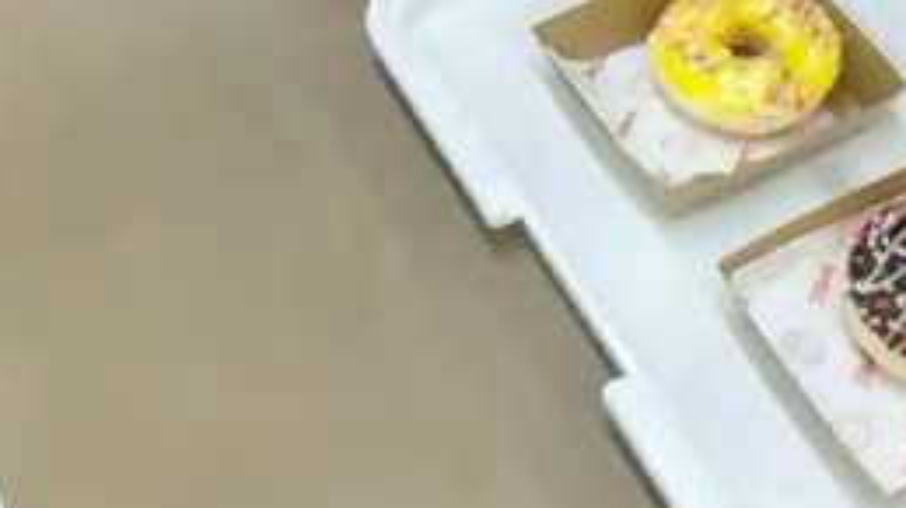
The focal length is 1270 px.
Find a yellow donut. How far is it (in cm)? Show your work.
Position in the image: (743, 43)
Opposite edges: (652, 56), (841, 56)
Span in the image = 841 - 652 = 189 px
Physical span ≈ 9.3 cm
Distance = focal length · physical span / span in the image = 1270 · 9.3 / 189 = 62.5 cm
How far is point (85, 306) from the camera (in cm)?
59.6
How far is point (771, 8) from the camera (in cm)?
62.2
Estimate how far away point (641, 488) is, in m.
0.523
